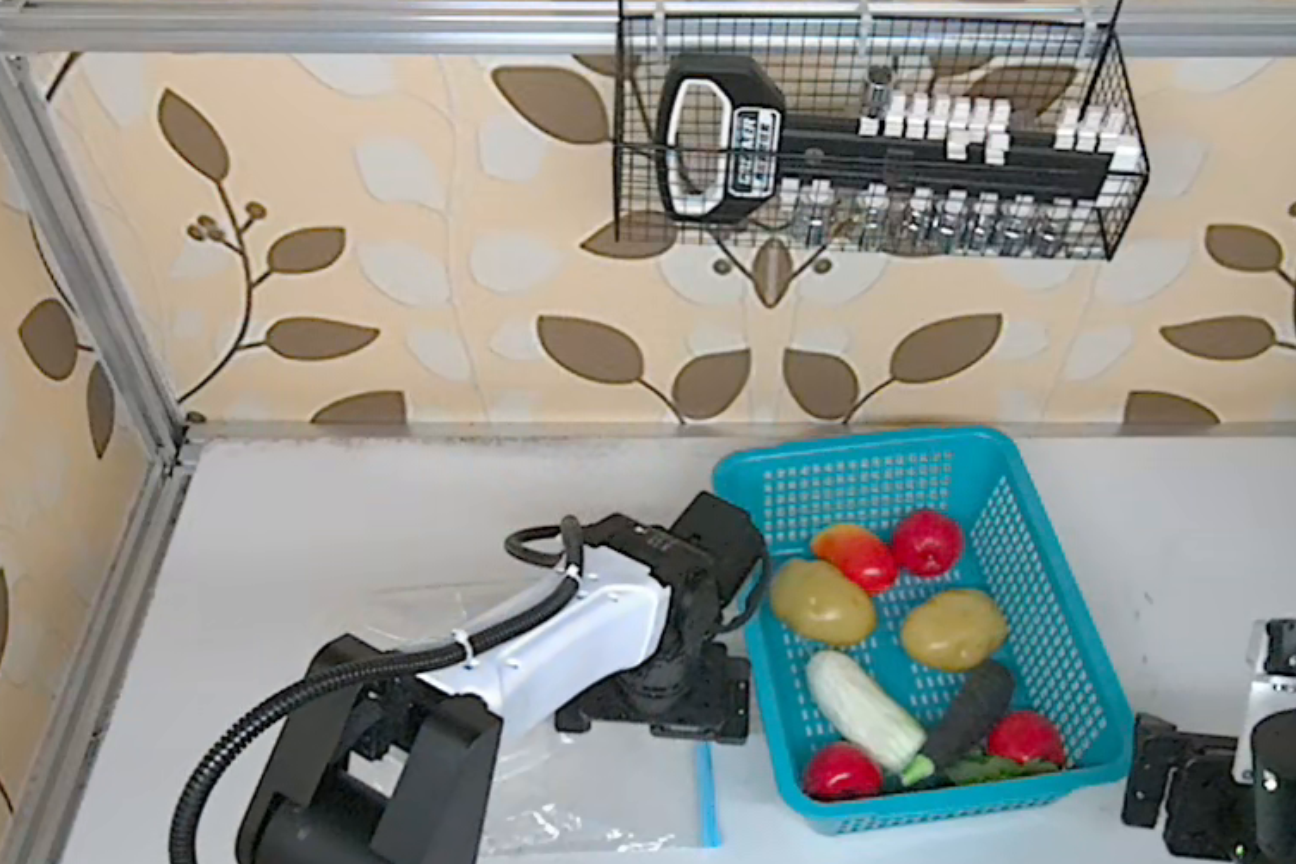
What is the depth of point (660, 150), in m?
0.853
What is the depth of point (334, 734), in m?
0.561
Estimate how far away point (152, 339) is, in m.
1.187
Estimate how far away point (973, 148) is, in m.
0.833
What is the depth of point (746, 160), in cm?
86.0
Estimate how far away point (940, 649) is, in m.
1.016
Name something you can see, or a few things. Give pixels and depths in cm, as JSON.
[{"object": "black handled tool", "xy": [728, 140], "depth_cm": 84.7}]
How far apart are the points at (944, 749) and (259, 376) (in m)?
0.733
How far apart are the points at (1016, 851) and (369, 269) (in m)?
0.728
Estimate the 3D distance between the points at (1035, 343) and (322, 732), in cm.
83.5
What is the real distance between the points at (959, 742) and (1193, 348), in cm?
49.1
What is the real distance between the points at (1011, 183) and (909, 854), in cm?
48.3
